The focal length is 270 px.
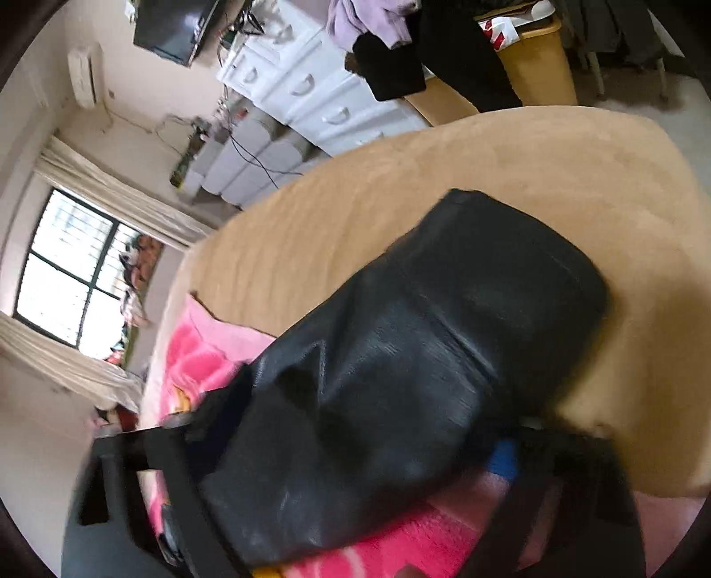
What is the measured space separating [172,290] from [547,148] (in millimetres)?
1590

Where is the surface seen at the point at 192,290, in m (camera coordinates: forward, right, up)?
(0.648, -0.434, 0.005)

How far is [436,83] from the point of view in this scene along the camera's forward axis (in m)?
0.542

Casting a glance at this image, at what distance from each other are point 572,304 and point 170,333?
107.9 cm

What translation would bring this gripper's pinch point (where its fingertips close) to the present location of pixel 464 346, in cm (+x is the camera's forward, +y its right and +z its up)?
(-5.0, 3.3, 2.0)

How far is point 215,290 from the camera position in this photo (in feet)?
1.391

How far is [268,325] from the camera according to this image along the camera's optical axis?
22.9cm

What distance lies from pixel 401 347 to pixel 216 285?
43.0cm

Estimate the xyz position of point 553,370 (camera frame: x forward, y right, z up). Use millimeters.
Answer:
(68, 64, -25)

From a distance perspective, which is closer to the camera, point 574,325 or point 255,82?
point 574,325

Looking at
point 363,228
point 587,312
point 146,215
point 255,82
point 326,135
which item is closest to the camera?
point 587,312

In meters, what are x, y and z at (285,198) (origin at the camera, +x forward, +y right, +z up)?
(0.325, -0.085, 0.118)

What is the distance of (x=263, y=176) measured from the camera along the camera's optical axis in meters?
1.438

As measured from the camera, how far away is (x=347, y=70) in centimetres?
63.3

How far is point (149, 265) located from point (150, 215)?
0.500 meters

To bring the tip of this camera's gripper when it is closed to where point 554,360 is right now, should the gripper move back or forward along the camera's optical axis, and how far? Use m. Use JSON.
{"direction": "back", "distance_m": 0.061}

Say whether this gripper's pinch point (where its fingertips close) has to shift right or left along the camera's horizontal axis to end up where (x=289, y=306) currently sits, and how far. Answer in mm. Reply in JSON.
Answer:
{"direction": "left", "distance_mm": 53}

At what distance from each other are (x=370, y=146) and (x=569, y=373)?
0.237 meters

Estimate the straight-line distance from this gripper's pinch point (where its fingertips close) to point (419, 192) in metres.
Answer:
0.112

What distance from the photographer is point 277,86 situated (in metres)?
0.823

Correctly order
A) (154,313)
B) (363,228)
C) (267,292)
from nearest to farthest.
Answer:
(363,228) < (267,292) < (154,313)

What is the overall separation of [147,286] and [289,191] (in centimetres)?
271.4

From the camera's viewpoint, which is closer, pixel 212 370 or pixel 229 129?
pixel 212 370

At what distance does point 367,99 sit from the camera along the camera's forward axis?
0.793 m

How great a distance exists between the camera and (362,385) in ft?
0.307

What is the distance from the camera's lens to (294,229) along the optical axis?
26.4cm

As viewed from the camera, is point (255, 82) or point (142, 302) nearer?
point (255, 82)
